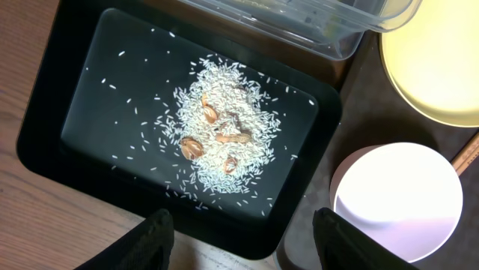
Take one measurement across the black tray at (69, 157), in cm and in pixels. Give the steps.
Actual size ≈ 27.1 cm
Opposite edges: (40, 68), (310, 179)
Size in the image = √((310 - 40)² + (179 - 68)²) = 292 px
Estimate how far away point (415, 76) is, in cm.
25.4
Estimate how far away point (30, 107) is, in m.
0.222
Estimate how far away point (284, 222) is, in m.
0.250
